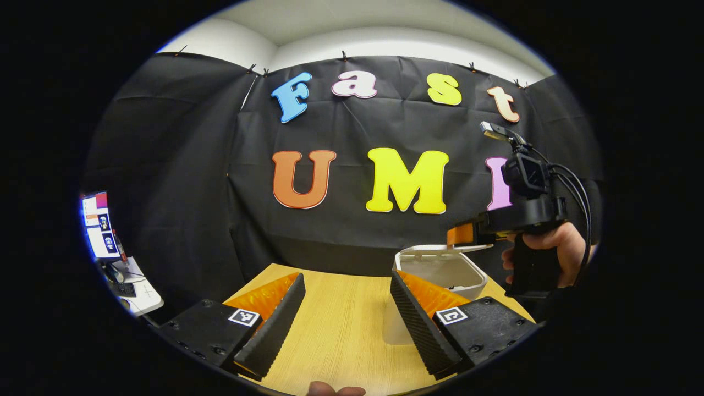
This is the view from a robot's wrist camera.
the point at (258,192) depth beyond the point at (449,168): 10 centimetres
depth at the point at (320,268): 69 centimetres
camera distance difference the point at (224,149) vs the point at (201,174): 9 centimetres
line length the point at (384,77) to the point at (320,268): 99 centimetres
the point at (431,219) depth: 61 centimetres
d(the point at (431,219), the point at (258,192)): 71 centimetres
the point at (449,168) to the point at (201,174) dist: 103 centimetres
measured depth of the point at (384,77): 58 centimetres
